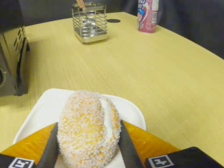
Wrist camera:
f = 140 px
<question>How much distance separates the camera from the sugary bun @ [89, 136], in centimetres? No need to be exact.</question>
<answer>About 11 cm.</answer>
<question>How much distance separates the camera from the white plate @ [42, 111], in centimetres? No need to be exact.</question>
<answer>About 16 cm.</answer>
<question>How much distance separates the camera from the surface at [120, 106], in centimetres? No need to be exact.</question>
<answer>About 17 cm.</answer>
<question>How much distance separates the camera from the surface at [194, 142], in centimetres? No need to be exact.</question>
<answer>About 14 cm.</answer>
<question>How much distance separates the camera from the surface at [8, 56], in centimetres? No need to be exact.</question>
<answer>About 13 cm.</answer>
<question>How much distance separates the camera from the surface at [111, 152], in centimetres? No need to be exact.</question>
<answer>About 11 cm.</answer>
